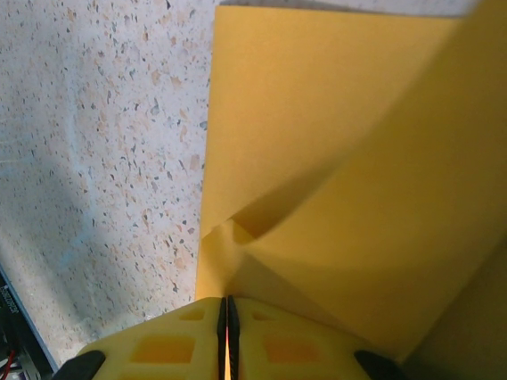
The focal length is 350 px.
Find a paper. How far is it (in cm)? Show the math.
Location: (355, 194)
Edge pixels: (346, 330), (368, 14)
Apparent span = √((368 − 346)² + (330 − 14)²) = 317 px
True span ≈ 5.7 cm
Distance = focal length × true span / apparent span = 350 × 5.7 / 317 = 6.3 cm
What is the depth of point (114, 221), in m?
0.139
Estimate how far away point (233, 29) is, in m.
0.072
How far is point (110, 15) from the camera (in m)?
0.106
